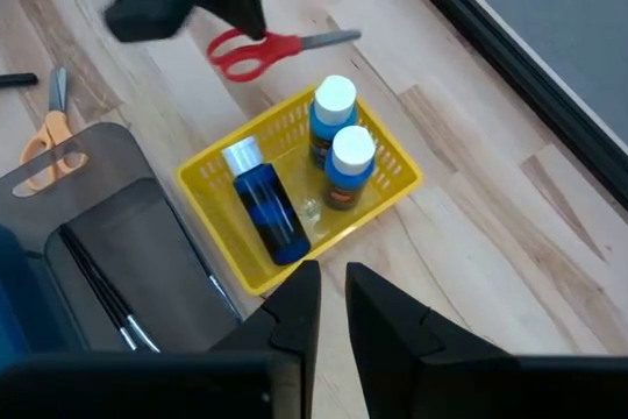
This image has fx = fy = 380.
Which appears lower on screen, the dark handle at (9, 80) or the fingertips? the fingertips
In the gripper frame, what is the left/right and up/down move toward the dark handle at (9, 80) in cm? 29.3 centimeters left / 4.7 centimeters up
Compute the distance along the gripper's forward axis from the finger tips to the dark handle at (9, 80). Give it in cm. 29.1 centimeters
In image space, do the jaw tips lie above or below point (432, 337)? above
